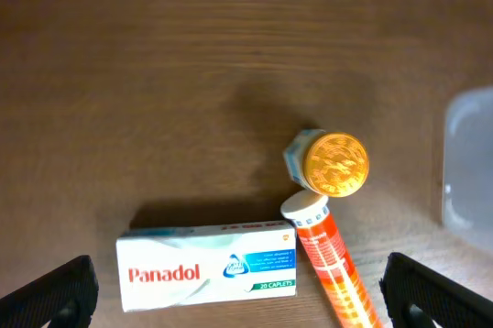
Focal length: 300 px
Best lateral move for the gripper to line up with the white cap at column 306, row 202: right.
Which way the white cap at column 306, row 202 moves to reach the box at column 208, row 264, left or right in the image: left.
For the box at column 208, row 264 versus the white cap at column 306, row 202 in the camera frame, the vertical direction is down.
